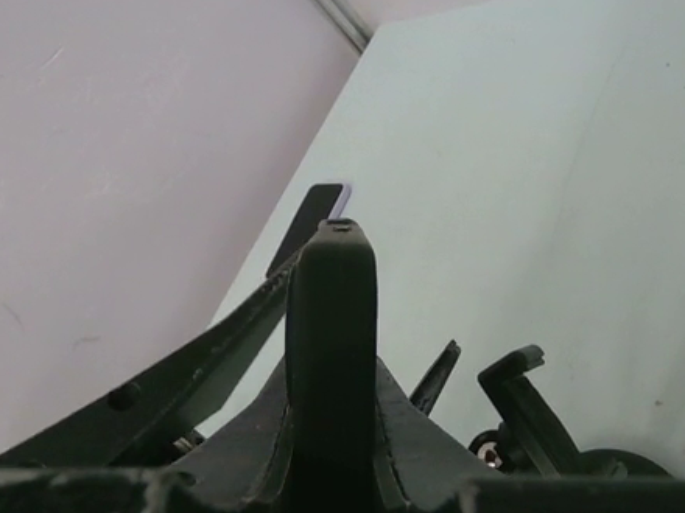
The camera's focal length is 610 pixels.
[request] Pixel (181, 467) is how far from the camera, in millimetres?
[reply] 79 mm.
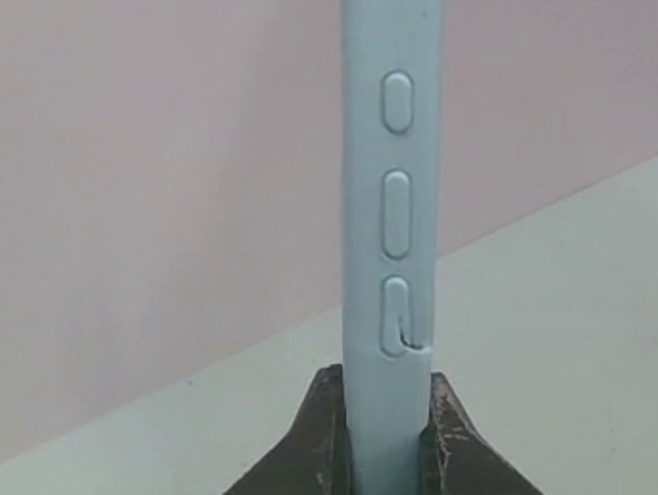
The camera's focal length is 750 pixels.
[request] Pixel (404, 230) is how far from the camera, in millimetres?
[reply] 105 mm.
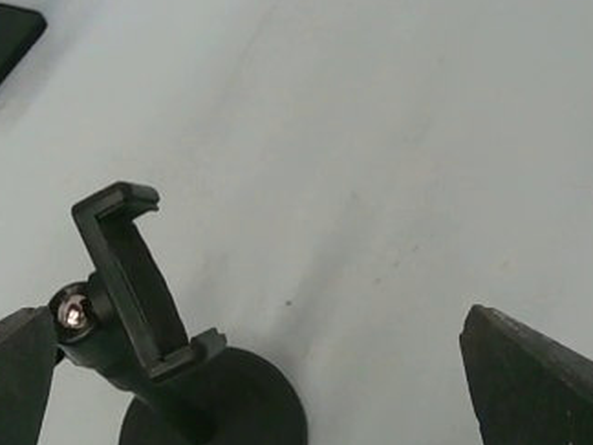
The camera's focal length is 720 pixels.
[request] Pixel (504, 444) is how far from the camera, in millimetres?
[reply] 125 mm.
